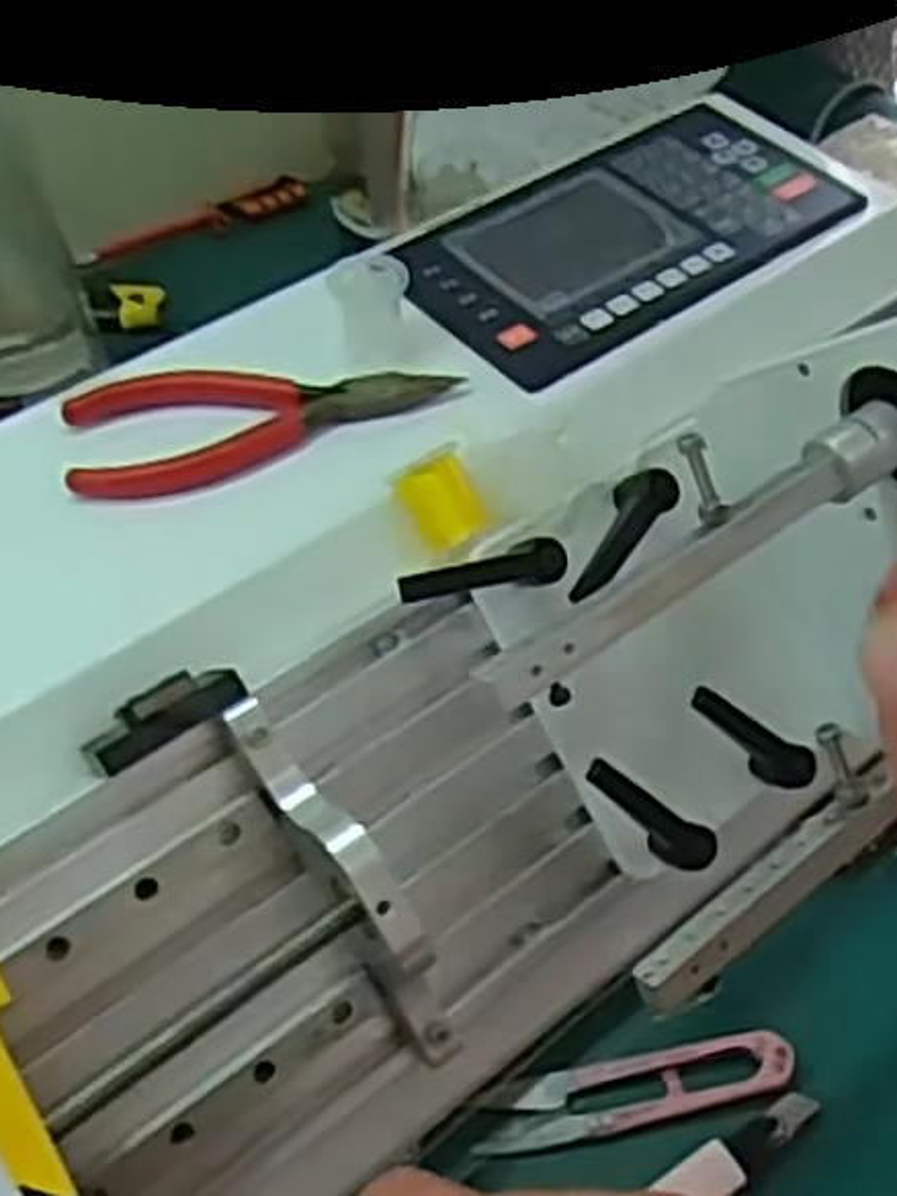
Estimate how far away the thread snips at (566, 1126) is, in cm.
43.3
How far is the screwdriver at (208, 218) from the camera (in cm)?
73.7
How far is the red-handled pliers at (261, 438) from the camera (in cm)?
43.9
